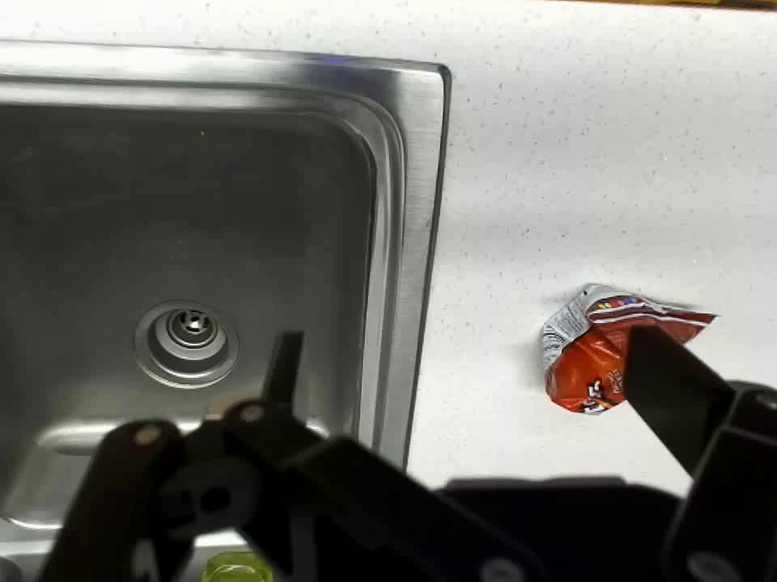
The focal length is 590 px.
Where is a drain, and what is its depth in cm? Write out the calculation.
Position in the image: (185, 340)
Opposite edges: (134, 344), (237, 344)
Apparent span = 237 - 134 = 103 px
Physical span ≈ 11.2 cm
Depth = focal length * physical span / apparent span = 590 * 11.2 / 103 = 64.2 cm
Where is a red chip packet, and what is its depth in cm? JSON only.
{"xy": [585, 334], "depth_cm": 49.5}
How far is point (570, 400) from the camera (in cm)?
49.3
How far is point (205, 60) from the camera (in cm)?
38.7
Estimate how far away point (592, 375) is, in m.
0.490
